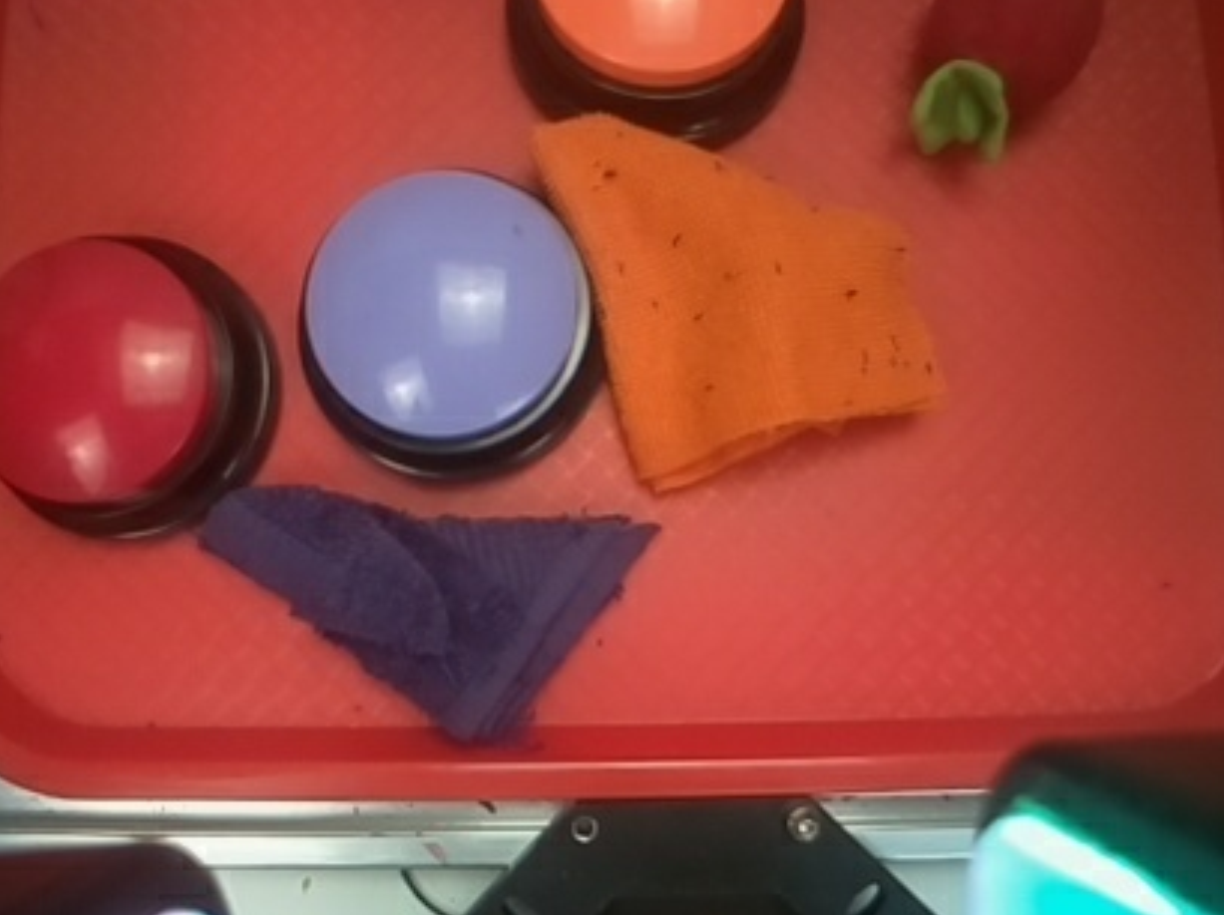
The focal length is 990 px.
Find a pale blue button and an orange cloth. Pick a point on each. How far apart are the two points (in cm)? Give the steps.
Pale blue button: at (450, 321), depth ≈ 26.4 cm
Orange cloth: at (740, 315), depth ≈ 26.3 cm
Offset across the image ≈ 7.8 cm
Depth offset = 26.4 - 26.3 = 0.1 cm
Total distance = sqrt(offset across the image^2 + depth offset^2) = sqrt(7.8^2 + 0.1^2) = 7.8 cm
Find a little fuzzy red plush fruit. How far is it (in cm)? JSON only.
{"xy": [1019, 25], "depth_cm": 25.9}
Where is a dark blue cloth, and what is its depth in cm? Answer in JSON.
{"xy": [438, 599], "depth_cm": 27.8}
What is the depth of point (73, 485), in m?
0.260
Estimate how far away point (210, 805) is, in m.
0.288
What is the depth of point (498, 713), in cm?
28.2
